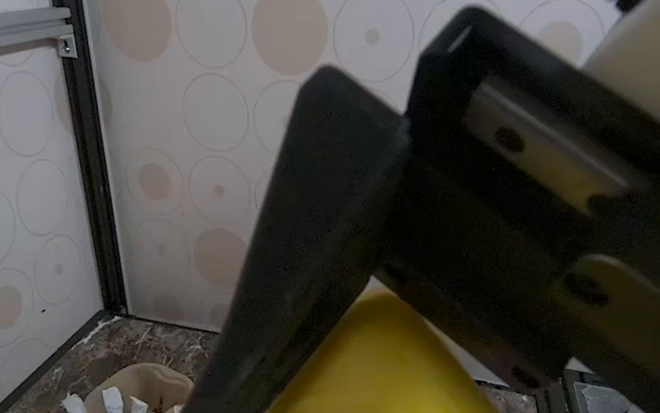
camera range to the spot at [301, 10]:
74 centimeters
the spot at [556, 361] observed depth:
12 centimeters
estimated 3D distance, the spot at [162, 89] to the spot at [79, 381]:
42 centimeters
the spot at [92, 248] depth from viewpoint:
91 centimeters
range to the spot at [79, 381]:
73 centimeters
